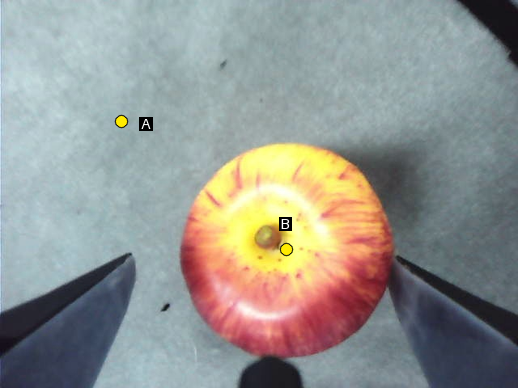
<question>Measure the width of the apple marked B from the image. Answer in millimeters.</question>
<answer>62 mm</answer>
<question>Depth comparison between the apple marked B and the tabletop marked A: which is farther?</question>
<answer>The tabletop</answer>
